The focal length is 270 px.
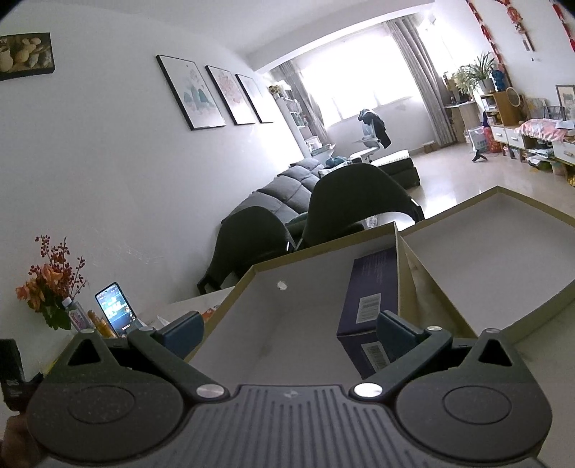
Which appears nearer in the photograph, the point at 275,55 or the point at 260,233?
the point at 260,233

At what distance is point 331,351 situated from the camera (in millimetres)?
331

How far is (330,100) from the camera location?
168.14 inches

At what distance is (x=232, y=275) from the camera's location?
1446 millimetres

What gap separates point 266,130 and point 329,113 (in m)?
2.17

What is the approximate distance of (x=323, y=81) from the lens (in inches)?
162.23

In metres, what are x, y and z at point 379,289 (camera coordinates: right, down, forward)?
(0.096, 0.043, 0.276)

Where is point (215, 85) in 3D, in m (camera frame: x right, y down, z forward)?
(-0.669, -1.486, 2.052)

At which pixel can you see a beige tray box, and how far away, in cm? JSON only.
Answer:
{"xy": [272, 316], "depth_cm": 43.8}

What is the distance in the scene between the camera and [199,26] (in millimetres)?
1937

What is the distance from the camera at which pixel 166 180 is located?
130.4cm

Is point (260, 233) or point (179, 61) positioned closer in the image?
point (260, 233)

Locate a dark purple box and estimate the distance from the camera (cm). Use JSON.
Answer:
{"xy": [373, 306], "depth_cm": 25.6}

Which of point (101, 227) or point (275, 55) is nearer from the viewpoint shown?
point (101, 227)

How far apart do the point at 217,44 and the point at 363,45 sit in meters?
2.78

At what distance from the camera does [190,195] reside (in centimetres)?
144.5

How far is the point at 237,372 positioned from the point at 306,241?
819 millimetres

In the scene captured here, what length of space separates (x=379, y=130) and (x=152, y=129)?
139.43 inches

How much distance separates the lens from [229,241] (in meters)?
1.35
